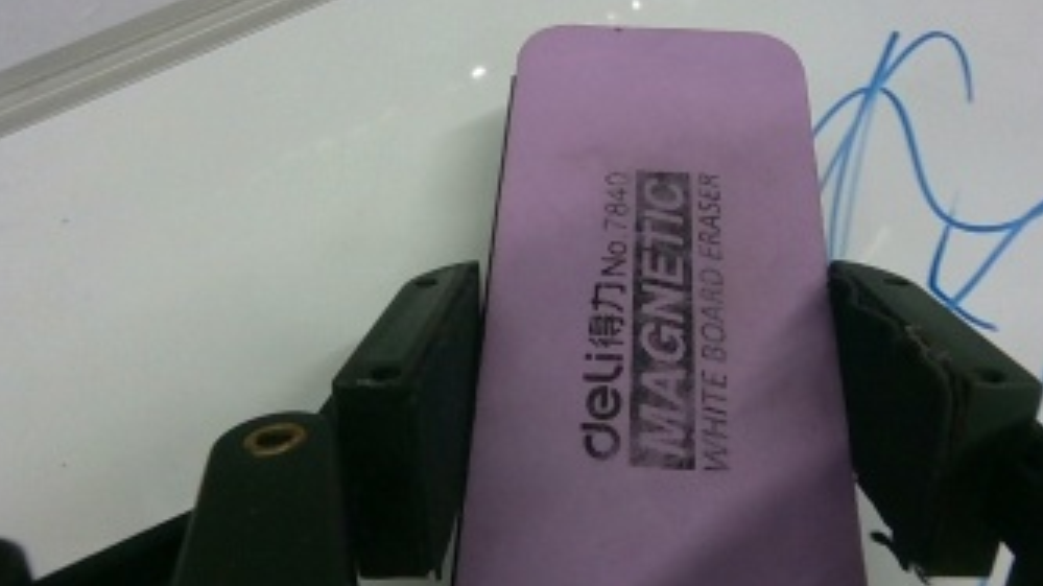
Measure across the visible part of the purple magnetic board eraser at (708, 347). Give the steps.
Physical size: about 4.5 cm
Opposite edges: (483, 347), (834, 347)
Size in pixels = 834 - 483 = 351 px
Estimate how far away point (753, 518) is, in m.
0.079
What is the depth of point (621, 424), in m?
0.082
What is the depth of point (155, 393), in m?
0.121
